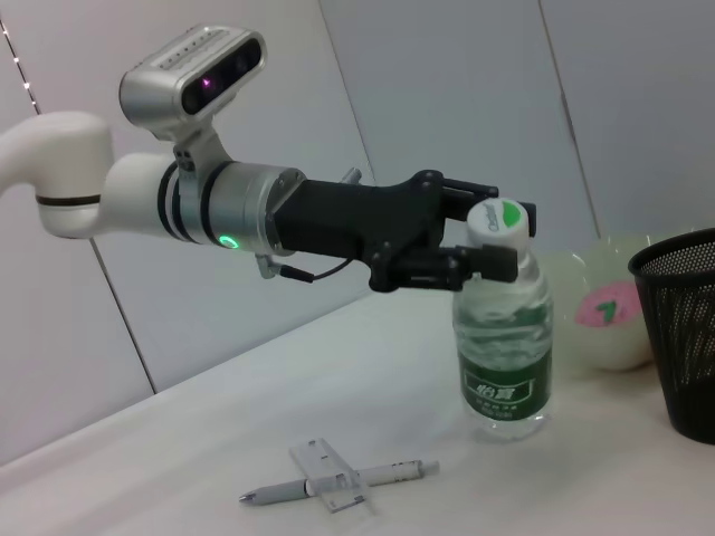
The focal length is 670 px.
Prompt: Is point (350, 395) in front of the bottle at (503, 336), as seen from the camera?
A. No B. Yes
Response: A.

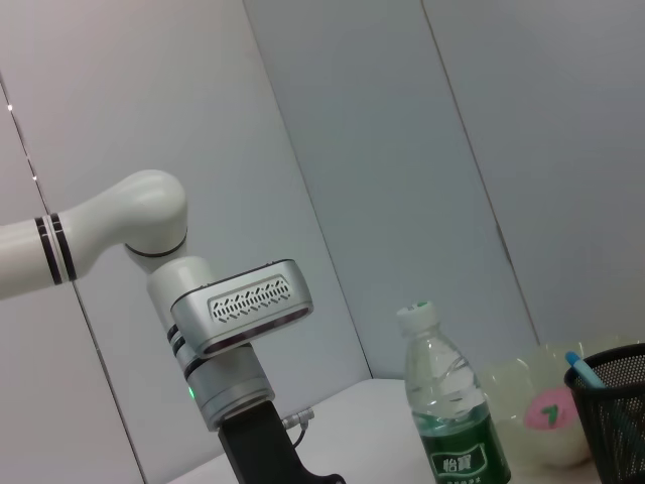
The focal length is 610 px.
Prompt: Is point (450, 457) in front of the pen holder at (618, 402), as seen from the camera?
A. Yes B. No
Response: B.

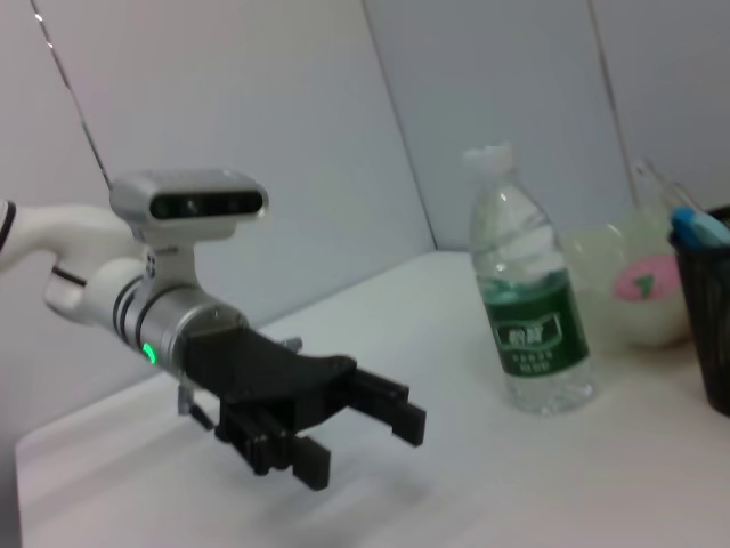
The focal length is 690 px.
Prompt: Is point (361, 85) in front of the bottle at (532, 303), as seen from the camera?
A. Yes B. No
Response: B.

